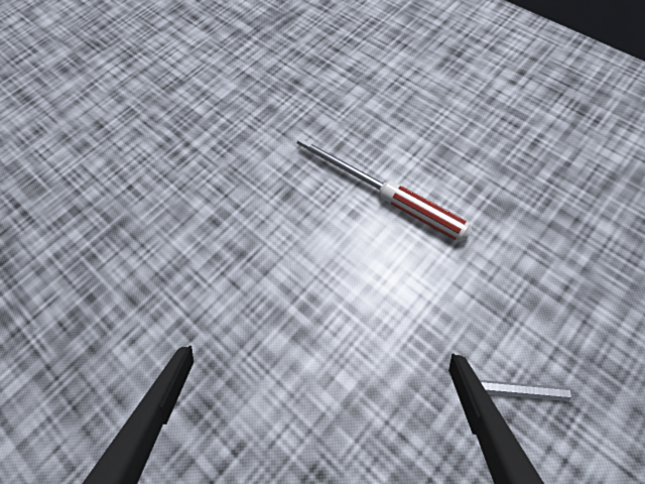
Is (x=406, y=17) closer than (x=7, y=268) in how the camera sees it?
No

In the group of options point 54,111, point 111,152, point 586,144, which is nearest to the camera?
point 586,144

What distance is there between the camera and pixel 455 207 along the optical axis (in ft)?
0.83

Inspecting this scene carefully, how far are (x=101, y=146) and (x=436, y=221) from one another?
234 millimetres

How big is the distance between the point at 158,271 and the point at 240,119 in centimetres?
12.2

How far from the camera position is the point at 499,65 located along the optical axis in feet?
0.99

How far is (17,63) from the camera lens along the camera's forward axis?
33.3 centimetres

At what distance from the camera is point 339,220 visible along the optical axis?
0.831ft

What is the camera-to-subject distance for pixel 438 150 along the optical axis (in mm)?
271

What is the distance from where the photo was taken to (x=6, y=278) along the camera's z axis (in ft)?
0.82

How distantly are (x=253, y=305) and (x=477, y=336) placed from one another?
123 mm

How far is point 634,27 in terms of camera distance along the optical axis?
549 mm

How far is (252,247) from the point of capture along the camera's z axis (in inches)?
9.79

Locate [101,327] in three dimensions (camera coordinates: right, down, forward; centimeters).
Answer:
(-12.5, 4.8, 23.3)

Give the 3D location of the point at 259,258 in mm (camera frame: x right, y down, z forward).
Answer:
(-38, 10, 245)

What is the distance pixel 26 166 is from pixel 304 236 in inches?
8.03

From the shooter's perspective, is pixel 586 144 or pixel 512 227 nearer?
pixel 512 227
